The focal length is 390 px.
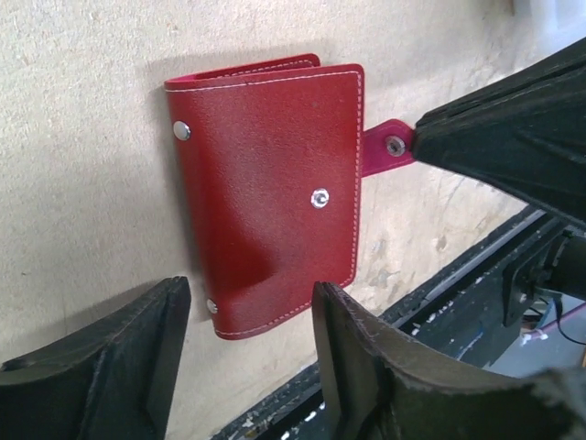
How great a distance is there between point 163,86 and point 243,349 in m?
0.13

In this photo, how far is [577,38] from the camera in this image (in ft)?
0.79

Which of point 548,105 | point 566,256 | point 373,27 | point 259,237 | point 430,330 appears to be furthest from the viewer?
point 566,256

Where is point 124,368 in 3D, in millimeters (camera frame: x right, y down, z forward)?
(-37, 32, 84)

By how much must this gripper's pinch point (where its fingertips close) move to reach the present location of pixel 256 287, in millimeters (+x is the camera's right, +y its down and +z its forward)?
(1, 2, 15)

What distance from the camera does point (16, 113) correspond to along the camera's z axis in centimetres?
10.9

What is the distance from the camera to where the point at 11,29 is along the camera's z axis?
0.10m

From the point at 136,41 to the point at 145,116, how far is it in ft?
0.08

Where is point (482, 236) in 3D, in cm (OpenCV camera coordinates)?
(15.9, 1.3, 33.8)

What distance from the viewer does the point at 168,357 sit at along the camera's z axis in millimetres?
120

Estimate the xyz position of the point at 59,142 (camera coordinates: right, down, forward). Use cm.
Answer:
(-7.3, -2.4, 11.8)

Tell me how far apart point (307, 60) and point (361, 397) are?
0.439ft

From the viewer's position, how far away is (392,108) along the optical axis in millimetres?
216

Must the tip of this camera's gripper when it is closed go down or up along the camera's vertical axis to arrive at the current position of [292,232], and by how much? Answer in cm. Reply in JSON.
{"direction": "up", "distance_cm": 2.0}

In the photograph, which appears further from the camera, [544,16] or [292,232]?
[544,16]

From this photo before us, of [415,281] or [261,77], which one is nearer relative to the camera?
[261,77]

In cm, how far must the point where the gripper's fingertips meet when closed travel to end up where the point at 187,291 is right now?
2.4

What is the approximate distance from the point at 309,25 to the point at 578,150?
0.11 meters

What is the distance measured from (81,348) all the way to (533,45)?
0.35m

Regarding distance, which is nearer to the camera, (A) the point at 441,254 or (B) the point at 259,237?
(B) the point at 259,237

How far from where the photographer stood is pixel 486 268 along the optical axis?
35.3 centimetres

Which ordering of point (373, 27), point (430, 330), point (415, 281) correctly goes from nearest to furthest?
1. point (373, 27)
2. point (415, 281)
3. point (430, 330)

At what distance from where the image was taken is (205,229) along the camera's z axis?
5.73 inches

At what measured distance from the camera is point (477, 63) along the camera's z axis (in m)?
0.26

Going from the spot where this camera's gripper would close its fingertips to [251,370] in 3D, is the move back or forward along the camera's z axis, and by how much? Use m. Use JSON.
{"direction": "forward", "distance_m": 0.055}

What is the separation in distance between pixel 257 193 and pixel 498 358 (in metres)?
0.39

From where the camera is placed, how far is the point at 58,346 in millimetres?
79
